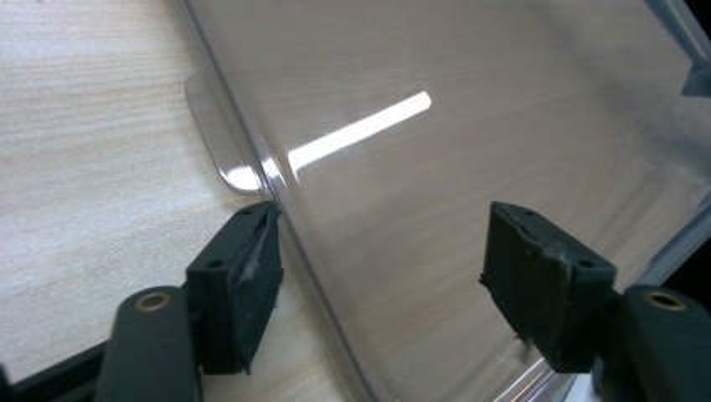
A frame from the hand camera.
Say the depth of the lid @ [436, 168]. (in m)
0.160 meters
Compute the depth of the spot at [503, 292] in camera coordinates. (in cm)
8.6 centimeters
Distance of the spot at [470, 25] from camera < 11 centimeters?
no
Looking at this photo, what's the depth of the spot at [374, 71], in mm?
169 millimeters
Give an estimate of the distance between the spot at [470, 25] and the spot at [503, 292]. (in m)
0.208 meters
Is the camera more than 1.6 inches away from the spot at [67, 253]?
yes
